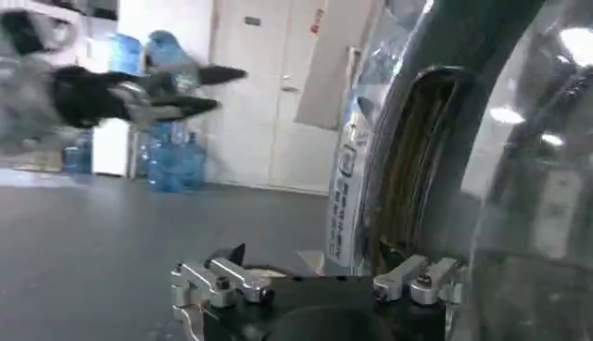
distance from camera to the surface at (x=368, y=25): 143 cm
